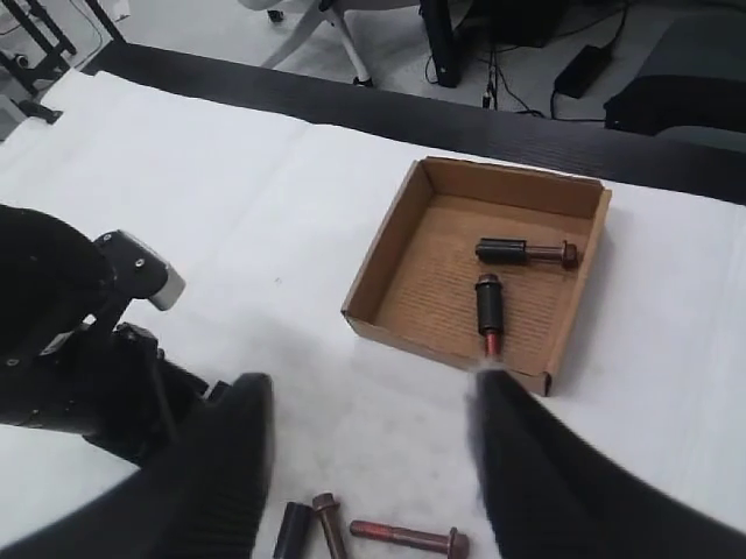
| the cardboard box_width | 6.2 in |
